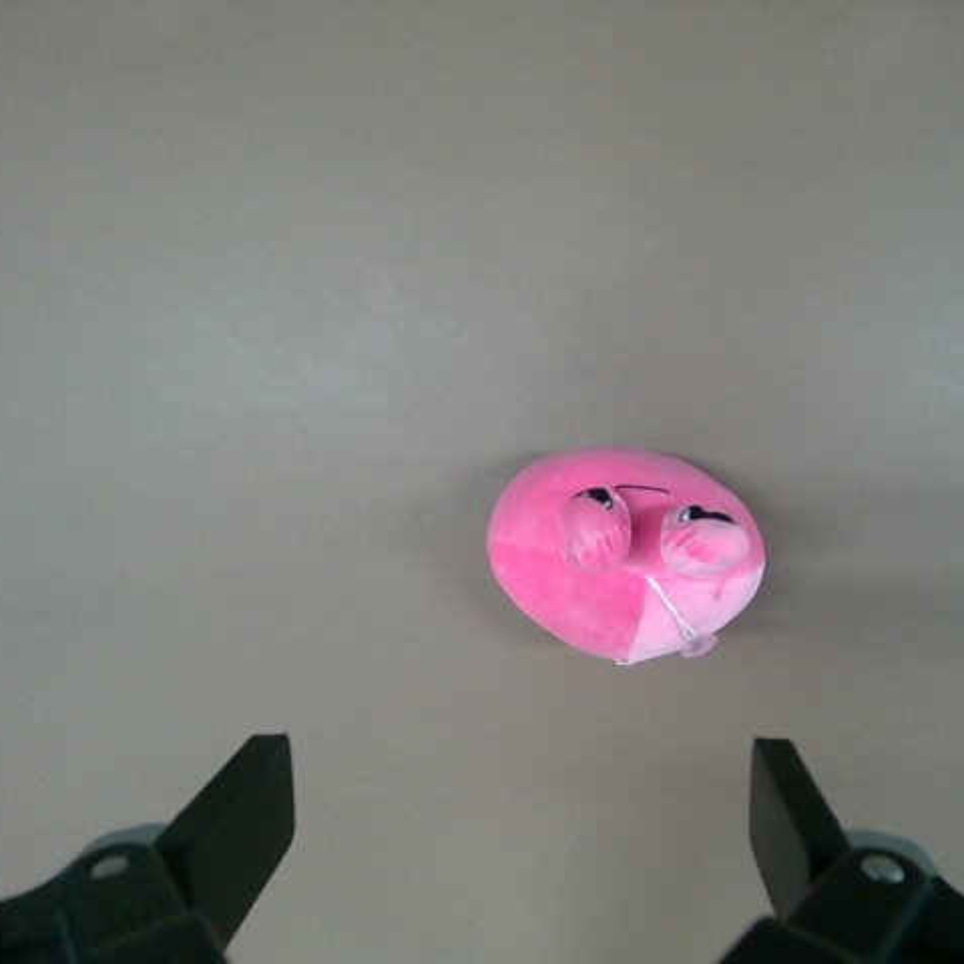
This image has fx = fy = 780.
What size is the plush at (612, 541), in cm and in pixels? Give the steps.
True span ≈ 16.9 cm
Edge pixels: (520, 472), (723, 624)
Apparent span = √((723 − 520)² + (624 − 472)²) = 254 px
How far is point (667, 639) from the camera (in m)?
0.51
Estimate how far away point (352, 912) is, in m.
0.65
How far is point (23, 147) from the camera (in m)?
0.59
